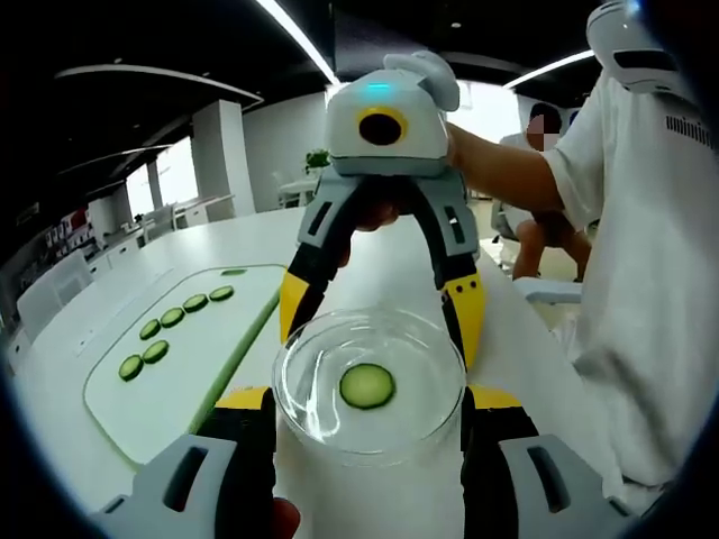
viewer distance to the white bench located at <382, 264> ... 28.9 centimeters
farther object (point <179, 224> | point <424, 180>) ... point <179, 224>
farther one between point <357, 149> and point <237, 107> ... point <237, 107>
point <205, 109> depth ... 273.4 centimeters
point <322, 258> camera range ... 15.3 centimeters
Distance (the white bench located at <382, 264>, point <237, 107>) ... 498.2 centimeters
